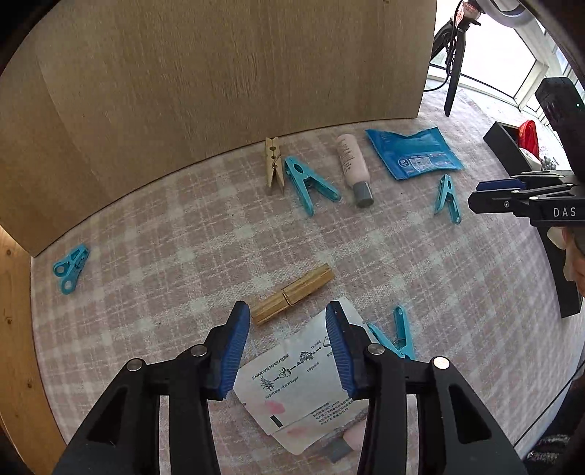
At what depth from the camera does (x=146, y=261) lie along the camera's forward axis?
154 millimetres

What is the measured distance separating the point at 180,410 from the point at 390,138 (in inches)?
10.41

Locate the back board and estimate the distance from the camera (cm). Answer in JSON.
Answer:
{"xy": [219, 73], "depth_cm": 12.7}

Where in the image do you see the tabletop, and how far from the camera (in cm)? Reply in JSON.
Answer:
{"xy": [165, 311], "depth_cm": 14.1}

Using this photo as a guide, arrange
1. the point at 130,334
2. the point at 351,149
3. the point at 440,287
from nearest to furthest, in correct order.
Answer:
the point at 130,334 → the point at 440,287 → the point at 351,149

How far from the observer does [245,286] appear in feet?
0.49

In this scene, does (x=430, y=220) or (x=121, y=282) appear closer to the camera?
(x=121, y=282)

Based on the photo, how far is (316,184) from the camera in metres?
0.17

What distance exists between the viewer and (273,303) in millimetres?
135

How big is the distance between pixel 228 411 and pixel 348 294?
118 mm

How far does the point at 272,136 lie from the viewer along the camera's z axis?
0.20 meters

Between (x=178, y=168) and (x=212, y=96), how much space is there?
0.07 meters

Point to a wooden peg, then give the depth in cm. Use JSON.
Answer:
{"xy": [293, 294], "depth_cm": 13.8}

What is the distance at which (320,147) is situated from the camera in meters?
0.20

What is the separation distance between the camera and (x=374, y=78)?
0.558 feet

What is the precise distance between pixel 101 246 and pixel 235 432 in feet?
0.64

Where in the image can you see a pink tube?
(340, 439)

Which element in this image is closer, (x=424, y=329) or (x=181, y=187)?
(x=424, y=329)

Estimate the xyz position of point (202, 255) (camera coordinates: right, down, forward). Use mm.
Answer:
(-64, 6, 157)

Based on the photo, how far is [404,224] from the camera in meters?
0.17

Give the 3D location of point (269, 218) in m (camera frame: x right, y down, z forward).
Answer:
(-0.015, -0.022, 0.169)

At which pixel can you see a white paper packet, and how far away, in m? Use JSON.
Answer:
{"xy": [304, 380], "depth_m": 0.120}
